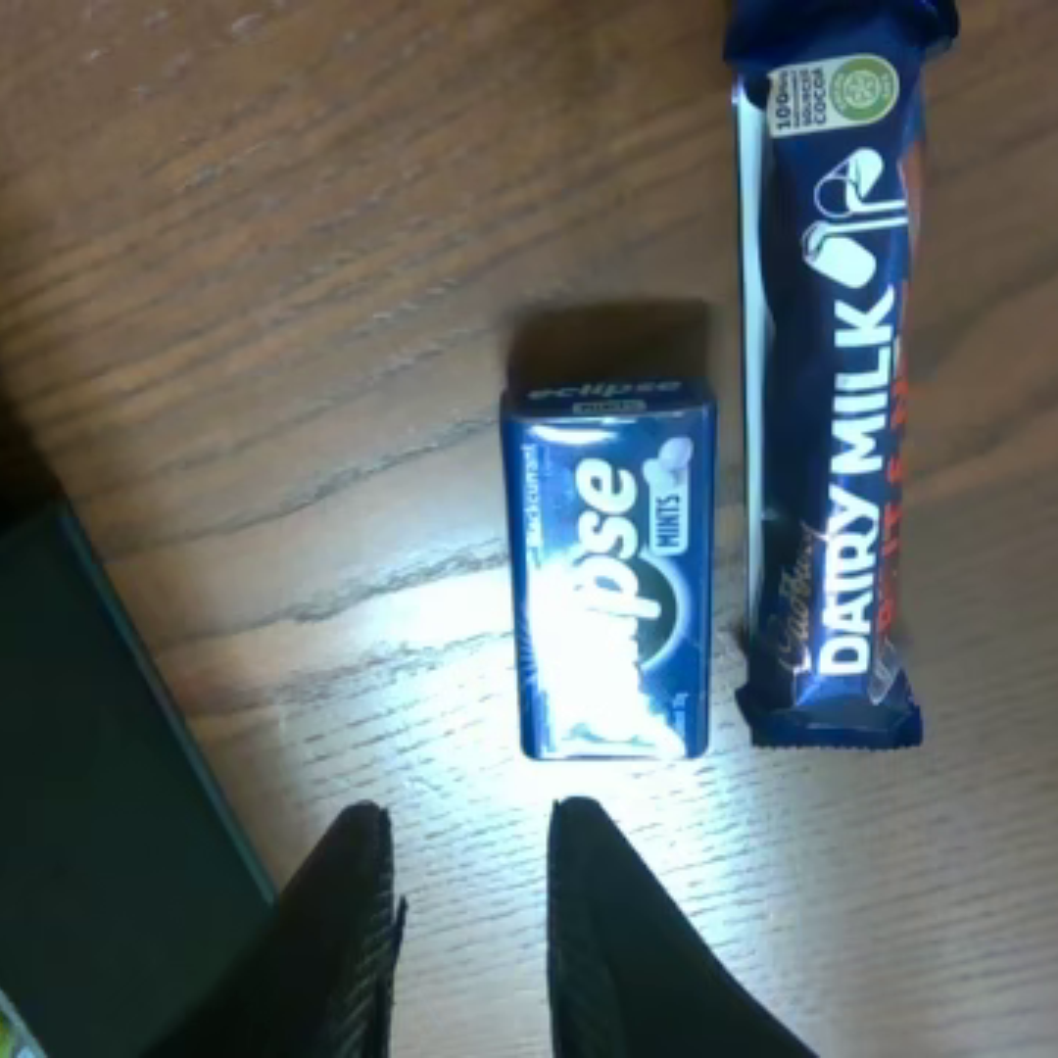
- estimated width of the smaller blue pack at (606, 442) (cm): 3.7
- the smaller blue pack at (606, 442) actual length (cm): 7.7
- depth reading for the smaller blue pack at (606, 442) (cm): 17.1
